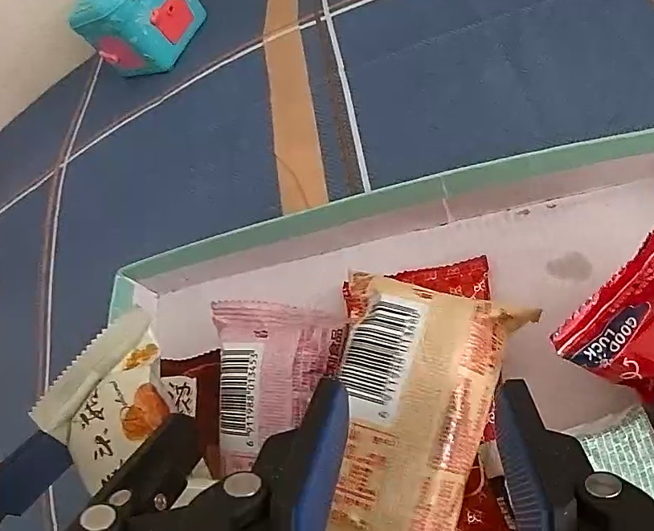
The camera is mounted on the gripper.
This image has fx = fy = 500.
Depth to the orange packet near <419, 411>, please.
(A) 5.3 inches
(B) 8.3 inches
(A) 5.3 inches
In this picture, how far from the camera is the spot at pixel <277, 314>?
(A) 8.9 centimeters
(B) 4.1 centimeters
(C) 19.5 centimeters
(C) 19.5 centimeters
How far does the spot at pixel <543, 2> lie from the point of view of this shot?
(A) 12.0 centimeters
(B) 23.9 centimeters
(B) 23.9 centimeters
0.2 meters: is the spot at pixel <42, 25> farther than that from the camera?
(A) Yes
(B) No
(A) Yes
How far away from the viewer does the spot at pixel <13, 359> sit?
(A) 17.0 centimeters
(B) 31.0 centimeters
(B) 31.0 centimeters
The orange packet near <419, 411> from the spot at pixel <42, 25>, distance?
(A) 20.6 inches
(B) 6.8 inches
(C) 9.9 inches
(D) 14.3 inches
(A) 20.6 inches
